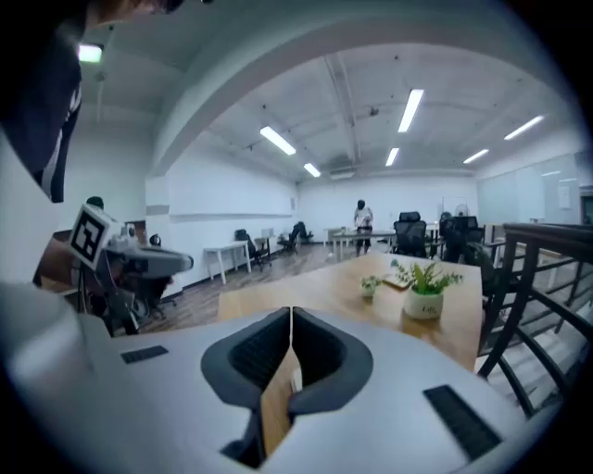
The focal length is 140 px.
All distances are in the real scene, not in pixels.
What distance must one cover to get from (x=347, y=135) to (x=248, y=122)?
8.461 ft

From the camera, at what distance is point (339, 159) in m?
4.784

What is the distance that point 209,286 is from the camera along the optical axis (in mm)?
2481

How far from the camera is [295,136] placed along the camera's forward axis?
10.478 feet

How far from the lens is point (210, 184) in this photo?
2808 millimetres

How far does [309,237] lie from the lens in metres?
6.134

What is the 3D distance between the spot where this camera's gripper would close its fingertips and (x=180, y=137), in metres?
1.934

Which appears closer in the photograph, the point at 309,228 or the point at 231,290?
the point at 231,290

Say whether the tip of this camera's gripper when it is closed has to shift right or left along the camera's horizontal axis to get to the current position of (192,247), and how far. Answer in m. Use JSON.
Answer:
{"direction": "left", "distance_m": 2.106}

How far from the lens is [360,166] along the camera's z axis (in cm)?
458.5

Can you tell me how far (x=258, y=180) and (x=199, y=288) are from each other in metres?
3.387

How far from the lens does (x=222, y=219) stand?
10.446 ft

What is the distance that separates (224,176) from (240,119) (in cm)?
137.6

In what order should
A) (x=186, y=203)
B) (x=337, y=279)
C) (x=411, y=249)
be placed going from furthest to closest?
(x=186, y=203), (x=411, y=249), (x=337, y=279)

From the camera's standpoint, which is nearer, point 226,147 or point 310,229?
point 226,147

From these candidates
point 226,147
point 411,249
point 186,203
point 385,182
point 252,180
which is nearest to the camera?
point 411,249

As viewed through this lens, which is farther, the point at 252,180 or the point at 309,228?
the point at 309,228

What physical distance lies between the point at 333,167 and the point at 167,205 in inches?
212.67

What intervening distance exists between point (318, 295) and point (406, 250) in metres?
2.013

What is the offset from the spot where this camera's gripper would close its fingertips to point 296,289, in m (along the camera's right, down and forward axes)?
(0.017, 0.175, 0.522)

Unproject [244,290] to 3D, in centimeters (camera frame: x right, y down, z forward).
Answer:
(-25.2, 25.1, 65.8)

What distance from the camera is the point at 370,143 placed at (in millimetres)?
3688

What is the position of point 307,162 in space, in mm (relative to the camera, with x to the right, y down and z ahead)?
(451, -2813, 4706)

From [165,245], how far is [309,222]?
17.435 feet

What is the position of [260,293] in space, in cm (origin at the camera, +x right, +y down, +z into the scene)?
(-15.4, 24.6, 60.8)

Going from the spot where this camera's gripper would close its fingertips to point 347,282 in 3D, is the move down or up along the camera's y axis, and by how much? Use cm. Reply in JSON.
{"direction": "down", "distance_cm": 15.1}

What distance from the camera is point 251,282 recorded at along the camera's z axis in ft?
8.600
